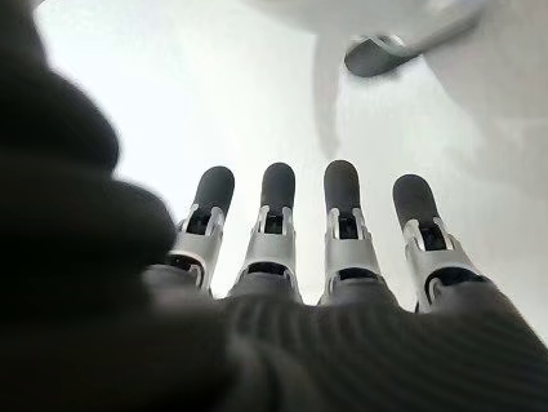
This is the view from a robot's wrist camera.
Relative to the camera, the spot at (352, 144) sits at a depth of 52.4 centimetres.
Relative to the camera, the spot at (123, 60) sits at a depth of 67.4 centimetres.
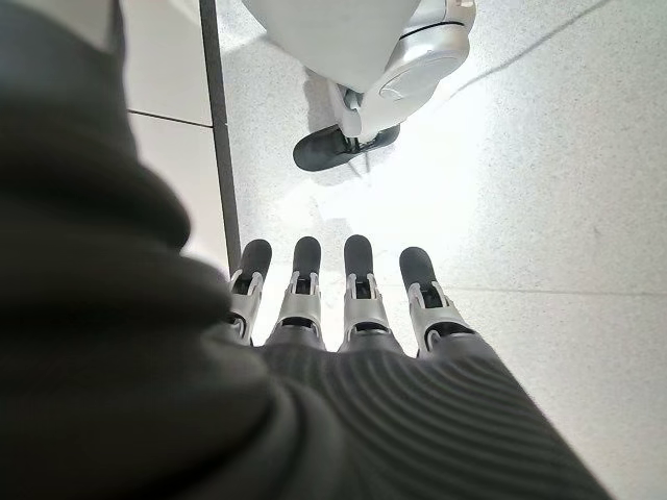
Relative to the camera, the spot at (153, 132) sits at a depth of 37.3 centimetres.
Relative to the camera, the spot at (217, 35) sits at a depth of 51.7 centimetres.
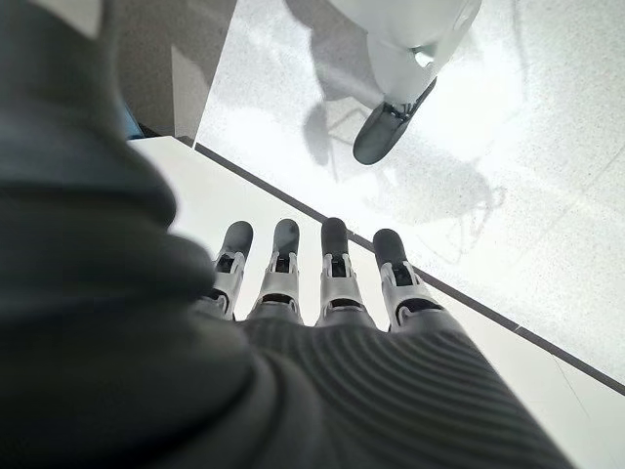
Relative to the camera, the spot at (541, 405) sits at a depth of 36.3 centimetres.
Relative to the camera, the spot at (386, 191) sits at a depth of 54.4 centimetres.
